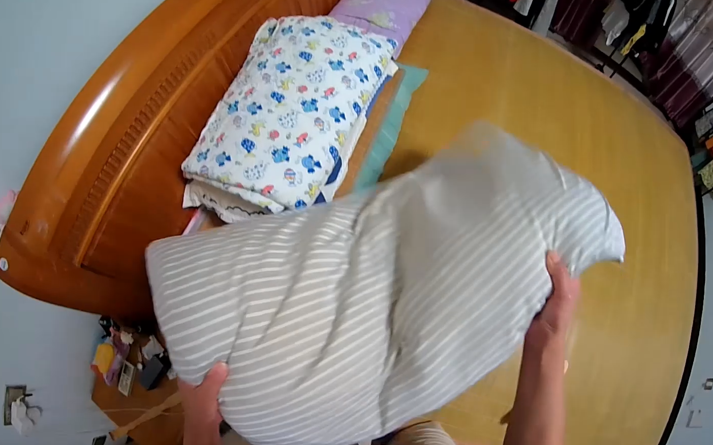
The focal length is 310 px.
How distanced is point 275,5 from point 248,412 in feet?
3.263

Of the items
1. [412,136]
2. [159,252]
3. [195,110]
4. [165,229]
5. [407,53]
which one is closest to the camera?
[159,252]

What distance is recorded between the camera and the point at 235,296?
34.1cm

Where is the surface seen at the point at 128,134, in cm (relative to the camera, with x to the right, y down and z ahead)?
(-47.0, -18.1, 50.2)

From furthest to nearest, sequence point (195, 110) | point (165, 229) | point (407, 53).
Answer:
point (407, 53) > point (165, 229) > point (195, 110)

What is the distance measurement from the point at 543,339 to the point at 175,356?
1.458 ft

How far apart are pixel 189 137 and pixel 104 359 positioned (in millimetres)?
722

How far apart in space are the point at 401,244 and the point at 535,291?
20.0cm

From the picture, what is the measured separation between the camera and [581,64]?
1.092 meters

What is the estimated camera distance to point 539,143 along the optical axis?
97.0 centimetres

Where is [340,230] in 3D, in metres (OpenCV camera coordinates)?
(-0.024, 0.011, 0.478)

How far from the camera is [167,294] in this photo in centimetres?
33.1

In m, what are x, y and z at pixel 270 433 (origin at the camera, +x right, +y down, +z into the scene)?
(-0.104, 0.271, 0.321)

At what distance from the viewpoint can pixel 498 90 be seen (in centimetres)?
99.3

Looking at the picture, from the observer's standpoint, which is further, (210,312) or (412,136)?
(412,136)

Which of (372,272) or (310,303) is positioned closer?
(310,303)

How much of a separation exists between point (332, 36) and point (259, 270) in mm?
627

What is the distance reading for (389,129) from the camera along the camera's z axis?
0.876 m

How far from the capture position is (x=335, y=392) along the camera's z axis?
32.7 centimetres

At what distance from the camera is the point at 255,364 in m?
0.331

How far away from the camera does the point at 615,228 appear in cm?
34.7

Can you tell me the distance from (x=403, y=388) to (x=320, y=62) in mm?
686
